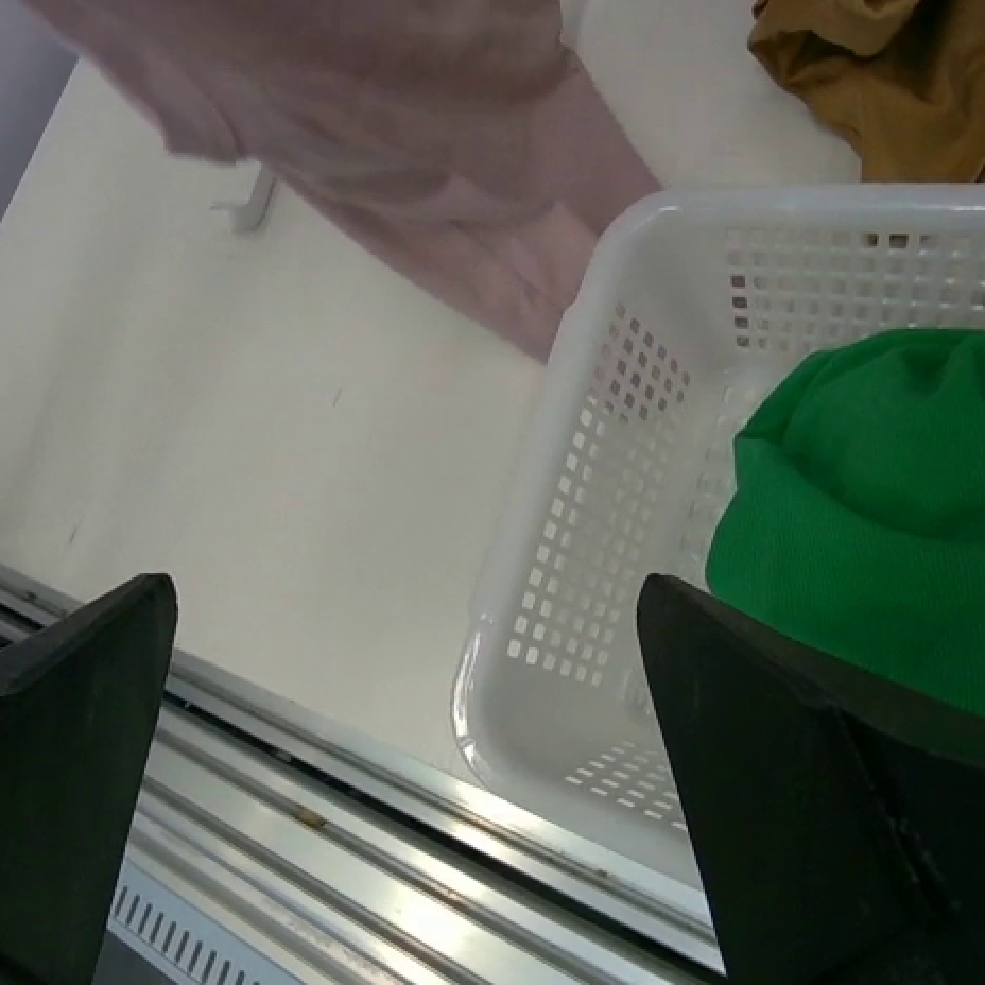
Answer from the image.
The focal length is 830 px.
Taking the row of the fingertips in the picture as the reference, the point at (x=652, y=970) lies below it.
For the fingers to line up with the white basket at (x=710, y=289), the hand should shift 138 mm to the right.
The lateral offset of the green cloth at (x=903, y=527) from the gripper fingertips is 164 mm to the right.
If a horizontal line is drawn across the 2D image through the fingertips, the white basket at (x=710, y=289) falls above it.
